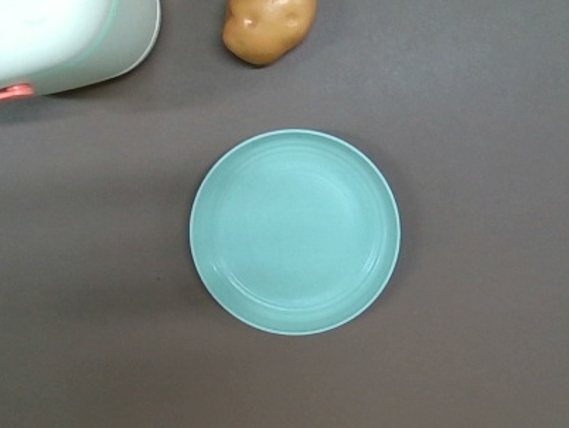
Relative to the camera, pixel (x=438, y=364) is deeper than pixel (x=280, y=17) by 10.3 centimeters.
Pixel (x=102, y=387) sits 57.8 centimeters from the camera.
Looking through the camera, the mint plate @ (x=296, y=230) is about 53.5 centimeters away.
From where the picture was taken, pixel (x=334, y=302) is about 54.2 centimeters away.
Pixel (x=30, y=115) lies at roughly 53.3 centimeters from the camera.
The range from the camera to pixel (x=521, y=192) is 52.6 centimeters.
